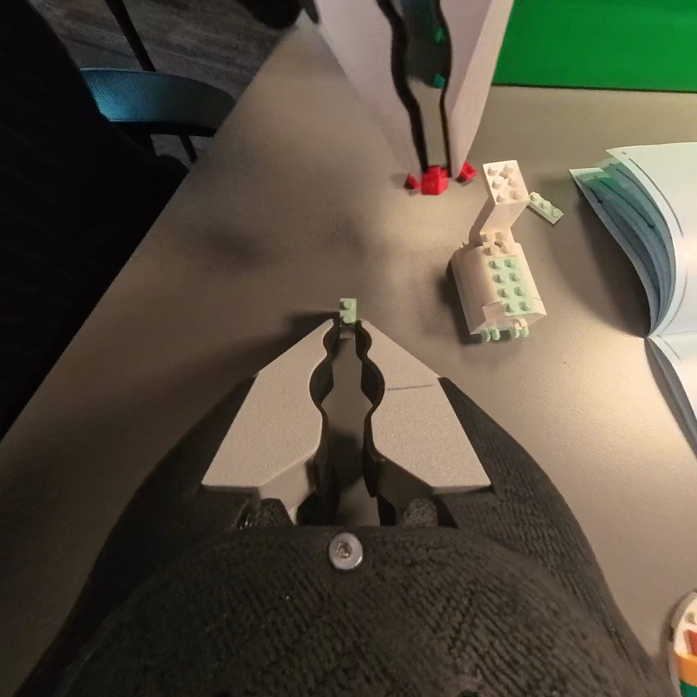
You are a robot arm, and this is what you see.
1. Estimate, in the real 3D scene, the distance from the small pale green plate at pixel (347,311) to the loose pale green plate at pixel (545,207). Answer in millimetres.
About 148 millimetres, straight-line.
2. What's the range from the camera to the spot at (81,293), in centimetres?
Looks like 17.2 centimetres.
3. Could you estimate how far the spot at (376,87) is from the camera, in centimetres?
Maybe 10.4 centimetres.
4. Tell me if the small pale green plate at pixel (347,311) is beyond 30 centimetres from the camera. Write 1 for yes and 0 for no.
0
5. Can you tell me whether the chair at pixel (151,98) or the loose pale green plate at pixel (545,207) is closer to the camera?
The loose pale green plate is closer to the camera.
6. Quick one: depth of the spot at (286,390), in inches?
It's roughly 3.6 inches from the lens.
